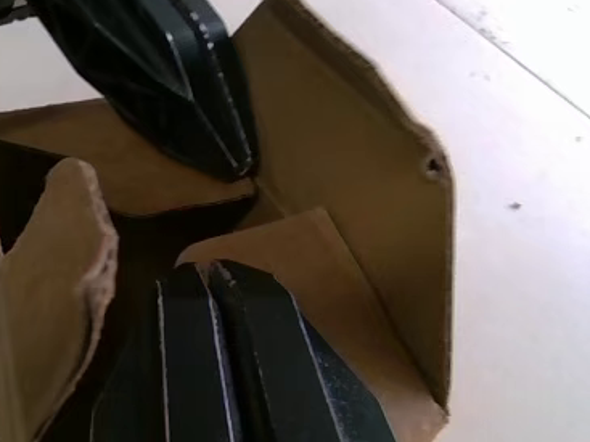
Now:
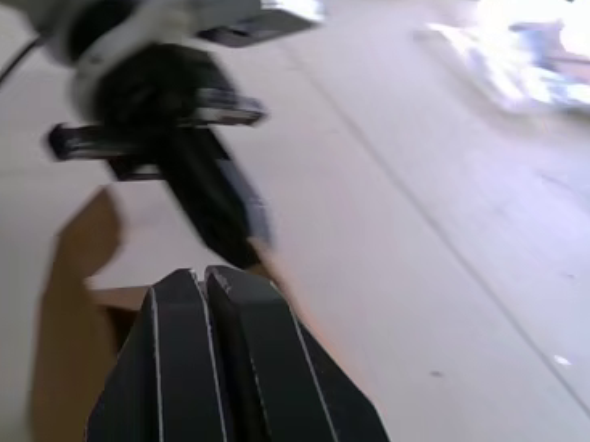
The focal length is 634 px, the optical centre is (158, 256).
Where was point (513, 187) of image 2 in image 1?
out of view
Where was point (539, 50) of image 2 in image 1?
out of view
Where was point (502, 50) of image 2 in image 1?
out of view
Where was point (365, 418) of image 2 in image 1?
on the gripper
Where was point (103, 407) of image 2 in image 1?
on the gripper
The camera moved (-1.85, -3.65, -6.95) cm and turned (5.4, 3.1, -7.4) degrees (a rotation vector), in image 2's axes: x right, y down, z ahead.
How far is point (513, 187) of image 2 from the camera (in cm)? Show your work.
In image 1: out of view, so can't triangulate
Depth ≈ 41.6 cm
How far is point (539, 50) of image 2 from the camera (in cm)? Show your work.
In image 1: out of view, so can't triangulate
Depth ≈ 55.4 cm
